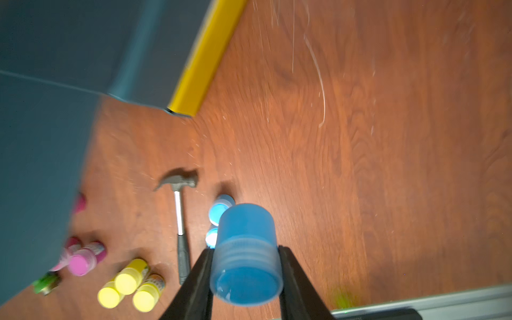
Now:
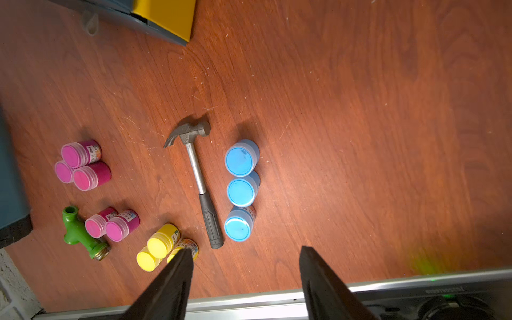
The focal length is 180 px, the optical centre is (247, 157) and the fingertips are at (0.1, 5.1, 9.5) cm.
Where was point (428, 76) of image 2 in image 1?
[346, 176]
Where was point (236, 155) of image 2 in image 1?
[219, 209]
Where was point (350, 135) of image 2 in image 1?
[300, 204]
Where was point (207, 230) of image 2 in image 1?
[179, 268]
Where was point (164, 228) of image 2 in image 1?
[135, 264]
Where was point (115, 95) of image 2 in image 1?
[112, 135]
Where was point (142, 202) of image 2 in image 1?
[114, 234]
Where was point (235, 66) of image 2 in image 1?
[227, 140]
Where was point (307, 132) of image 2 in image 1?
[272, 197]
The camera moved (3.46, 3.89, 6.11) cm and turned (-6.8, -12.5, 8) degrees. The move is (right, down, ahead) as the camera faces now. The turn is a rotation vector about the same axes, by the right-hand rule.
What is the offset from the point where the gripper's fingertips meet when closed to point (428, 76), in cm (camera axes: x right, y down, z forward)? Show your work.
In image 1: (346, 176)
Lens distortion: small, but non-square pixels can throw off triangulation
Estimated depth ≈ 15.5 cm
Right of the camera ≈ 15.8 cm
Down from the camera ≈ -6.5 cm
From the fingertips = (right, down, depth) - fingertips = (15.8, -6.5, 15.5) - (0.1, 5.1, 9.5) = (15.7, -11.6, 6.0) cm
Between the fingers? no
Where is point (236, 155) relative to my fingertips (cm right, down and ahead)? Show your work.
In image 1: (219, 209)
Lens distortion: small, but non-square pixels can throw off triangulation
Estimated depth ≈ 18.6 cm
Right of the camera = (x - centre x) * depth / focal length = (236 - 247) * 18.6 / 180 = -1.1 cm
Down from the camera = (y - centre y) * depth / focal length = (155 - 157) * 18.6 / 180 = -0.2 cm
From the fingertips = (right, down, depth) - fingertips = (-1.1, -0.2, 18.6) - (0.1, 5.1, 9.5) = (-1.2, -5.3, 9.1) cm
Between the fingers? no
